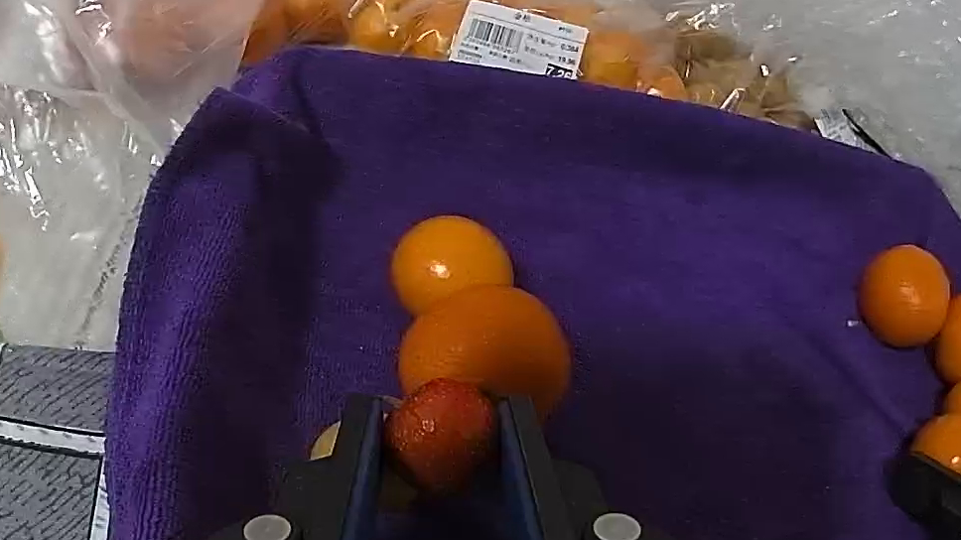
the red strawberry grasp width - 2 centimetres
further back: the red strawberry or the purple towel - The purple towel
